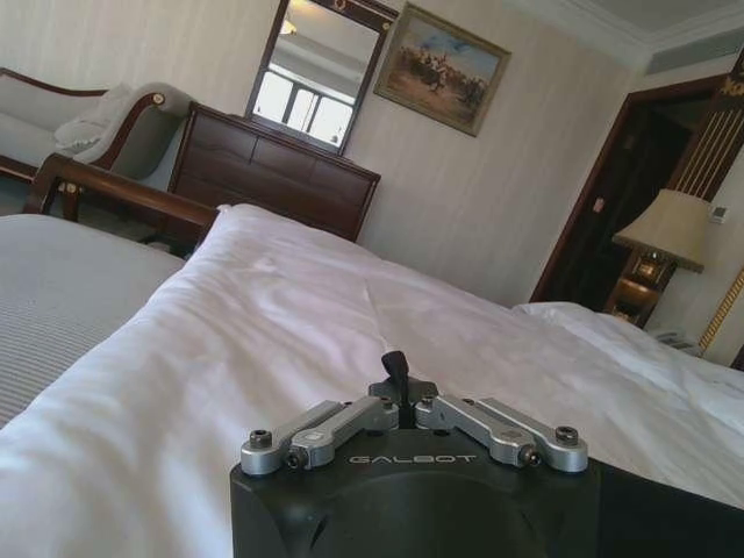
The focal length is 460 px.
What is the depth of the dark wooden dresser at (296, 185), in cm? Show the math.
True size ≈ 113.1 cm
Opposite edges: (180, 146), (366, 209)
Apparent size = √((366 - 180)² + (209 - 146)²) = 196 px
Distance = focal length · true size / apparent size = 460 · 113.1 / 196 = 265.4 cm
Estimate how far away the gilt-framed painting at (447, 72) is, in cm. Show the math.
True size ≈ 79.2 cm
Opposite edges: (390, 47), (494, 93)
Apparent size = √((494 - 390)² + (93 - 47)²) = 114 px
Distance = focal length · true size / apparent size = 460 · 79.2 / 114 = 319.6 cm
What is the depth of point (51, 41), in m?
2.791
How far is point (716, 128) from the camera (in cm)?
245.9
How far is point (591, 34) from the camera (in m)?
3.203
